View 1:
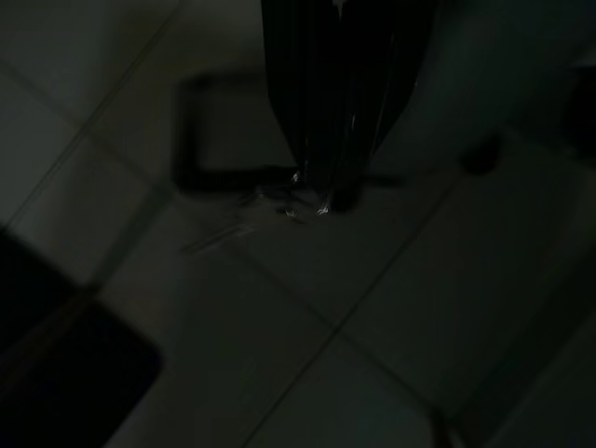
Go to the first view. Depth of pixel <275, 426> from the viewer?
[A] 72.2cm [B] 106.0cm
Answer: [A]
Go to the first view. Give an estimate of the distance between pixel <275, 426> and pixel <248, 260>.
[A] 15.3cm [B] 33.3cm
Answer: [B]
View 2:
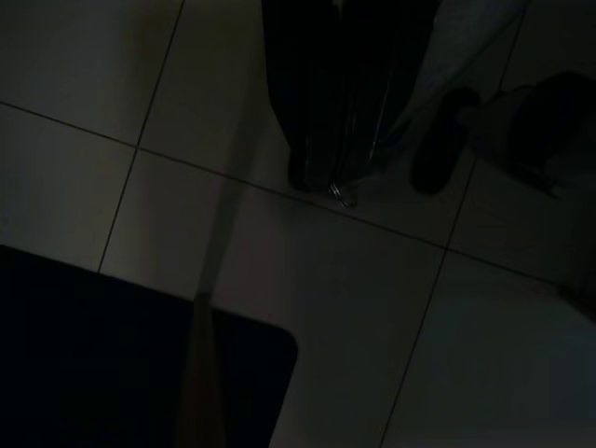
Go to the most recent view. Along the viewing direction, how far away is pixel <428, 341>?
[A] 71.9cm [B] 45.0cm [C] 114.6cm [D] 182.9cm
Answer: [A]
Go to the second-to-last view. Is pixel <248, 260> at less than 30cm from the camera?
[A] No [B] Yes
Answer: [A]
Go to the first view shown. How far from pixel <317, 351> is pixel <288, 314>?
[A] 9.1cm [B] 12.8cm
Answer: [A]
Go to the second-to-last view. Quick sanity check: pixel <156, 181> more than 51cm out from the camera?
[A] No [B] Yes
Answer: [B]
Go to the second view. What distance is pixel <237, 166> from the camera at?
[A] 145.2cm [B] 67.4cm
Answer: [B]
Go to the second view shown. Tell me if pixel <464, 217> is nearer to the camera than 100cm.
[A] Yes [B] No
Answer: [A]
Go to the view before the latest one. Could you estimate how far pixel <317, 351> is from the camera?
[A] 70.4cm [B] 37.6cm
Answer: [A]
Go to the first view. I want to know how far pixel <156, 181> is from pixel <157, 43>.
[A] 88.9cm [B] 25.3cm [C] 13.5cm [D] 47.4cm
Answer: [B]
